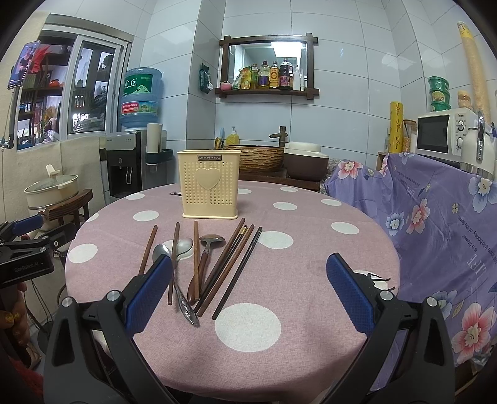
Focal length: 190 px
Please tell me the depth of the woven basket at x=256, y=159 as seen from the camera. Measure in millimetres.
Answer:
992 millimetres
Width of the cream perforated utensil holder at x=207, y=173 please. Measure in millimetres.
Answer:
129 millimetres
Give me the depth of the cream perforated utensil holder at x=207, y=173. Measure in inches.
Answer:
15.8 inches
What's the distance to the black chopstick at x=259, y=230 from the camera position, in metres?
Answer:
0.377 metres
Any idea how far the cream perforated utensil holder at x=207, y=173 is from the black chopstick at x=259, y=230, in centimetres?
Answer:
16.3 centimetres
